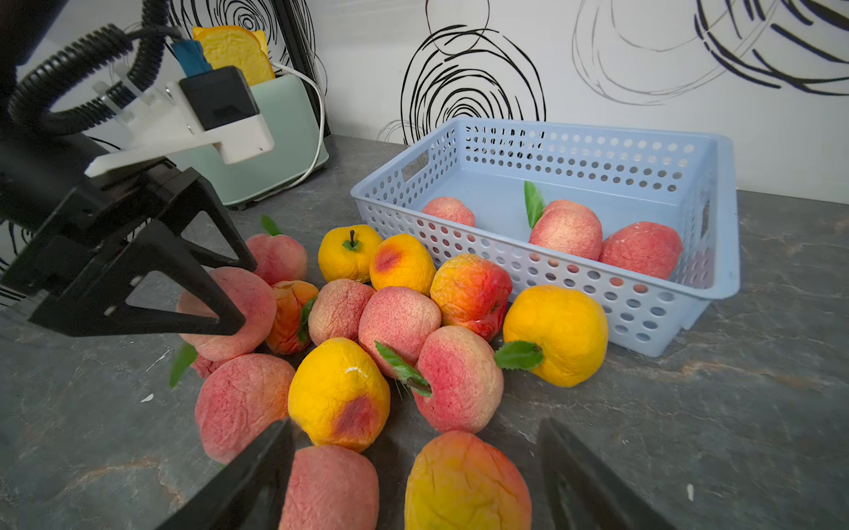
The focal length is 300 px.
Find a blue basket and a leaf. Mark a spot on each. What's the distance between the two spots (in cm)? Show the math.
Blue basket: at (661, 177), depth ≈ 36.5 cm
Leaf: at (411, 376), depth ≈ 20.5 cm
Gap in the image plane ≈ 35.1 cm
Depth gap = 36.5 − 20.5 = 16.0 cm
Total distance = √(gap in the image plane² + depth gap²) = √(35.1² + 16.0²) = 38.6 cm
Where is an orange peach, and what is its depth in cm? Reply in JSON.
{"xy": [473, 285], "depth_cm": 24.0}
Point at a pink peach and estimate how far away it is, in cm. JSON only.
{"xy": [243, 285], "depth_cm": 22.6}
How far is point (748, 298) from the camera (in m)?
0.268
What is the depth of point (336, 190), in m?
0.550
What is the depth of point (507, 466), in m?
0.159
